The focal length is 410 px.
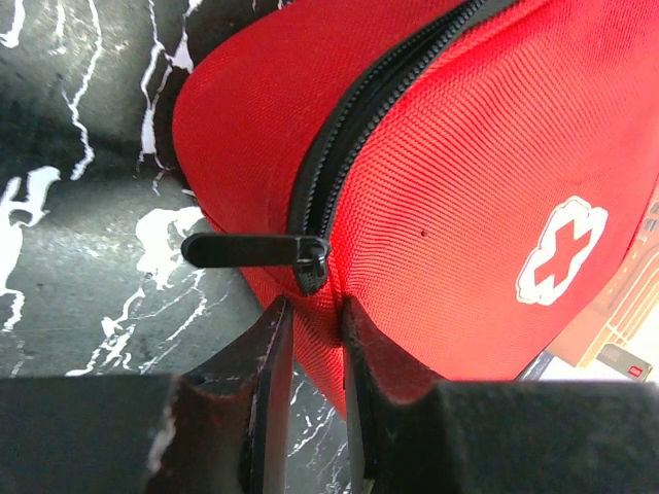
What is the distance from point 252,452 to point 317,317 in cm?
7.1

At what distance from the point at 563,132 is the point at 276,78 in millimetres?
110

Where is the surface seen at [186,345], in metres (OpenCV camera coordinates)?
(-0.071, 0.050, 0.211)

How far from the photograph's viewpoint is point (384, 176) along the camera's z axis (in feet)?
0.377

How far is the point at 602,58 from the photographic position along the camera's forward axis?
0.148 metres

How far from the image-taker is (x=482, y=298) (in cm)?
17.8

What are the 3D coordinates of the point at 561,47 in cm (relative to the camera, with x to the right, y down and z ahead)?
(8.1, -6.8, 13.5)

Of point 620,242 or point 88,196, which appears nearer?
point 88,196

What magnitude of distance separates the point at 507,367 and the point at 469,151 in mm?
151

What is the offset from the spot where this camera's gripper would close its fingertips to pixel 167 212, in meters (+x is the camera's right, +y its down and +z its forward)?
(-0.064, -0.035, 0.023)

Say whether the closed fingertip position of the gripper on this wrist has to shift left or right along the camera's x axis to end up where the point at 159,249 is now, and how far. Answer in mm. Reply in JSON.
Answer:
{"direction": "left", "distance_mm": 70}

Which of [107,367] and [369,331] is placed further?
[107,367]

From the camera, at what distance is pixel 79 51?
0.129 metres

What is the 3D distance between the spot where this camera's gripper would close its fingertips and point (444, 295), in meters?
0.052

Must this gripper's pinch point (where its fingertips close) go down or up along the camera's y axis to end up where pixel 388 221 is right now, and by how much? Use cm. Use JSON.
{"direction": "up", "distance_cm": 2.7}

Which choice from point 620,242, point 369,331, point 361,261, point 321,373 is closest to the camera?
point 369,331

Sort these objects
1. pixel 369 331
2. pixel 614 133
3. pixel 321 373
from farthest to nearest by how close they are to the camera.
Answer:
pixel 614 133, pixel 321 373, pixel 369 331

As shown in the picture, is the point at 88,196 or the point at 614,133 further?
the point at 614,133

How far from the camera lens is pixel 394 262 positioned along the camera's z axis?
13.5 centimetres

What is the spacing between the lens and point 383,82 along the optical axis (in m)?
0.105

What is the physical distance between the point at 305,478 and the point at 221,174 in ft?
1.066

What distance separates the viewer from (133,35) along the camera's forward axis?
136 mm

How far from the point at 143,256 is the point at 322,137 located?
109 millimetres

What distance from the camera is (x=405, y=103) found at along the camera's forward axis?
111 mm

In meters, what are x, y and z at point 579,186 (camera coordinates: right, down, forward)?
(0.113, -0.028, 0.176)

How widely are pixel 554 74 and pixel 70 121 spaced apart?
16.6cm

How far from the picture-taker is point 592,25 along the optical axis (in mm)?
140
